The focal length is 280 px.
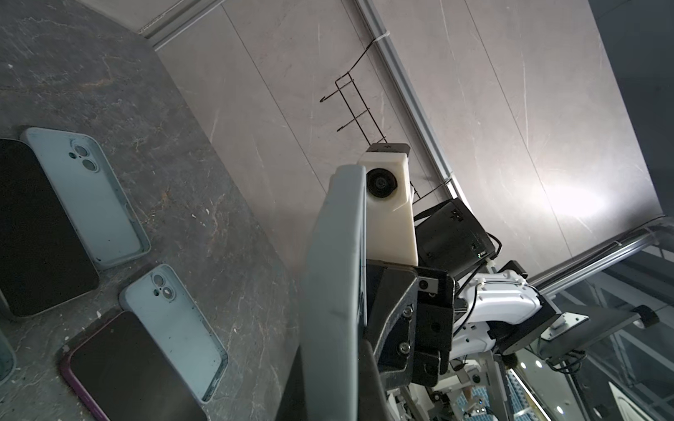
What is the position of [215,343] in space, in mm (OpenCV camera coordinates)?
(-162, 165, 375)

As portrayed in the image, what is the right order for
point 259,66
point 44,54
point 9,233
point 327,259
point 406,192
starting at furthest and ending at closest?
point 259,66 → point 44,54 → point 9,233 → point 406,192 → point 327,259

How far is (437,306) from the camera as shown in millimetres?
197

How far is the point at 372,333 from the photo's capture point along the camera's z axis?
138mm

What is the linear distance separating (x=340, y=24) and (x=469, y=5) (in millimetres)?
309

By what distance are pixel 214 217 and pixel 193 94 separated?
14.18 inches

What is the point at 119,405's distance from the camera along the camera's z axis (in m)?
0.234

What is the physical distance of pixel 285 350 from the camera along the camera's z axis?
0.532 m

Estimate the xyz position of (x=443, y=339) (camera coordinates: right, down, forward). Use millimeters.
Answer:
(72, 81, 193)

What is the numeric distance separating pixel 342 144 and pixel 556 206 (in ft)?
1.949

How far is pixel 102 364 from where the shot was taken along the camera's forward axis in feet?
0.772

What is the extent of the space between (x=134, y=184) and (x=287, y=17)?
1.711ft

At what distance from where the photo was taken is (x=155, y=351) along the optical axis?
284mm

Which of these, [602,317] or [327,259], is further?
[602,317]

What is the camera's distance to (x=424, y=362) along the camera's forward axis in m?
0.186

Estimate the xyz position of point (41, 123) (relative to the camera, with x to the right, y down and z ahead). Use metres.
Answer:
(-0.316, -0.087, 0.291)

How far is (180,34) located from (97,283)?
0.639 meters

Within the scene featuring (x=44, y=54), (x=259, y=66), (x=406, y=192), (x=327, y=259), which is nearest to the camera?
(x=327, y=259)

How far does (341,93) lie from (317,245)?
2.241ft

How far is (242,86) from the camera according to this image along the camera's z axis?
0.698m

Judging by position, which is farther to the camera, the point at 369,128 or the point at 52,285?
the point at 369,128

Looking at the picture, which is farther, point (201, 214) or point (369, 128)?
point (369, 128)

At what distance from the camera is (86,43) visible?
41.9cm
